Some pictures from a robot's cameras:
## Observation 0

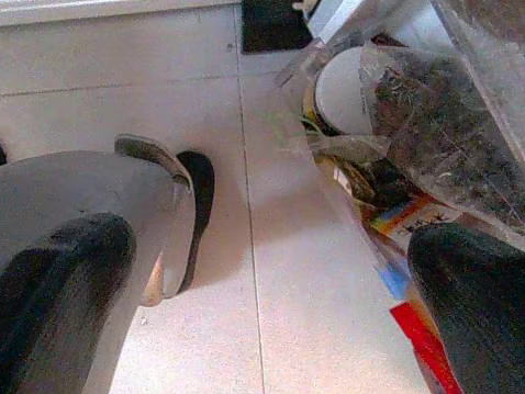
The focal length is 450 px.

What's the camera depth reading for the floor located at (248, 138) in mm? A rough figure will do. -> 626
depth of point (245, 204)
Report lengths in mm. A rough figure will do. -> 647
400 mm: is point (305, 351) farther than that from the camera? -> Yes.
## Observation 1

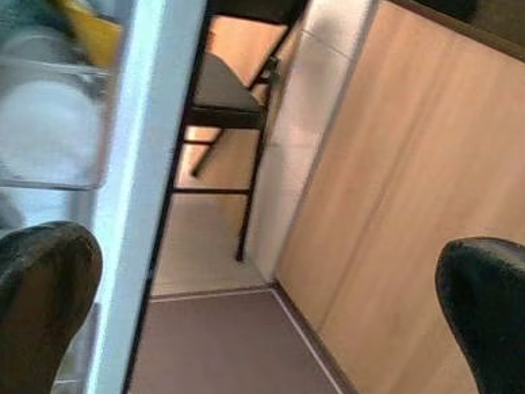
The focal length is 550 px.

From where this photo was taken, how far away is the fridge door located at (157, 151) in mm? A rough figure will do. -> 256
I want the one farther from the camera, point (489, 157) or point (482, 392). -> point (489, 157)
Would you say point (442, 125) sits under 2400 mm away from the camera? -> Yes.
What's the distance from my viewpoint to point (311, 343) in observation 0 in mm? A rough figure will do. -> 665
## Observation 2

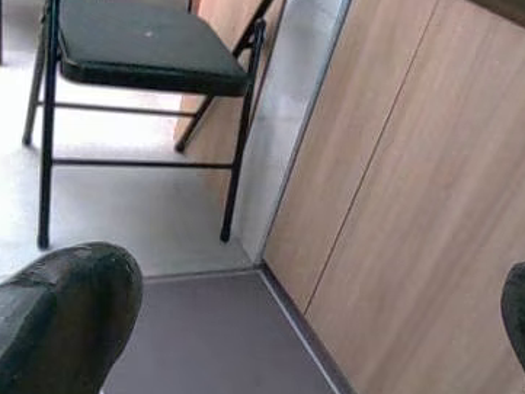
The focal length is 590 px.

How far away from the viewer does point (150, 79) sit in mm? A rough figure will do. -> 1358
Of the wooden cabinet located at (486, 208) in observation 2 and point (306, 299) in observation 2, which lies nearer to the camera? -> wooden cabinet located at (486, 208) in observation 2
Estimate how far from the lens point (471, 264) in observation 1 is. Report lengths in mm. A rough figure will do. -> 95
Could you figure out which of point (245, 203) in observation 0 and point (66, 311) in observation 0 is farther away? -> point (245, 203) in observation 0
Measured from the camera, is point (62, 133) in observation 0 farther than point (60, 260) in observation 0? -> Yes.
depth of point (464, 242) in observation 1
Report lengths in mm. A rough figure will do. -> 102
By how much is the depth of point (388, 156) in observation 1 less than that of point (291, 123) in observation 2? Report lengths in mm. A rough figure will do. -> 232
